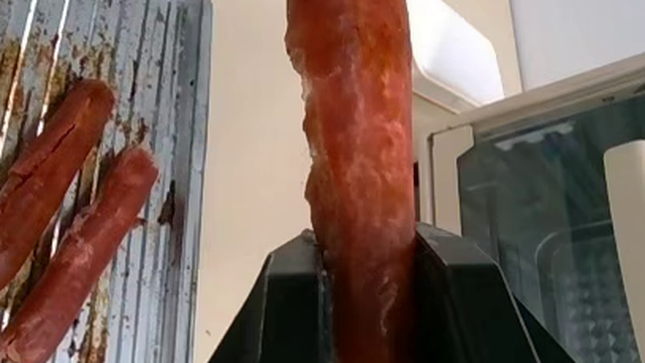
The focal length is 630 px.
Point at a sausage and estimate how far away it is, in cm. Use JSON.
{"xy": [40, 178], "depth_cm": 20.3}
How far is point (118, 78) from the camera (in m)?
0.26
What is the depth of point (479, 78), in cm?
58.2
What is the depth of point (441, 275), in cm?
7.8
